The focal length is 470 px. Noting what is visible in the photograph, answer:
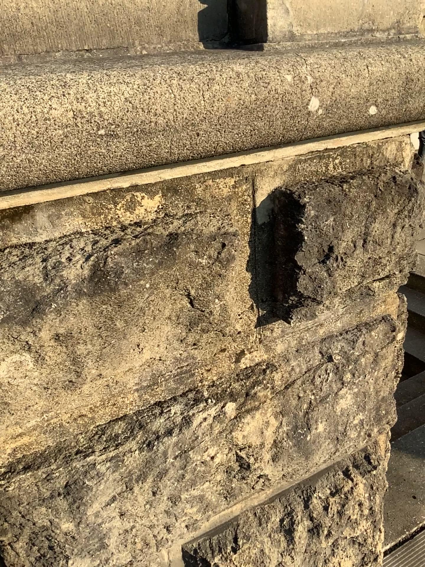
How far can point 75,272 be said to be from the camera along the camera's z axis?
72cm

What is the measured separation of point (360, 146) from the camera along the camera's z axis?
1.08 meters

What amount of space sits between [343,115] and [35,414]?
77 cm

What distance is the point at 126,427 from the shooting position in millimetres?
985

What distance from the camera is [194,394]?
3.50 feet

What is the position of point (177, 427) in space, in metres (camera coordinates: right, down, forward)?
(-0.07, 0.32, 1.01)

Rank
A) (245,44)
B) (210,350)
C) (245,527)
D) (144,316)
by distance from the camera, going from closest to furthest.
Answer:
(144,316)
(245,44)
(210,350)
(245,527)

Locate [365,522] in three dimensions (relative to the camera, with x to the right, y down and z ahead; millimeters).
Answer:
(467, 746, 1428)

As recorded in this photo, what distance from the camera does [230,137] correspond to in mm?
768

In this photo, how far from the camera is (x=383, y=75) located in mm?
867

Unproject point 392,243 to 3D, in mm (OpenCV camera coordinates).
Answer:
(424, -79, 1104)

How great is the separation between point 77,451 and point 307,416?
1.89 feet

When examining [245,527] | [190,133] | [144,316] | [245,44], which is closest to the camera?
[190,133]

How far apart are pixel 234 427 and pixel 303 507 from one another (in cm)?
49

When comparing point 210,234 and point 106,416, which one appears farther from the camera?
point 106,416

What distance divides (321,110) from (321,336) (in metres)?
0.61

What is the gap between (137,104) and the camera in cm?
67

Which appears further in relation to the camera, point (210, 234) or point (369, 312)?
point (369, 312)

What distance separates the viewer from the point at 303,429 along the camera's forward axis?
119 centimetres

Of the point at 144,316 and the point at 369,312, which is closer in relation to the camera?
the point at 144,316

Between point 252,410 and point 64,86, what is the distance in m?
0.78

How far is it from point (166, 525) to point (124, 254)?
68 centimetres

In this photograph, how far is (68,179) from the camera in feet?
2.33
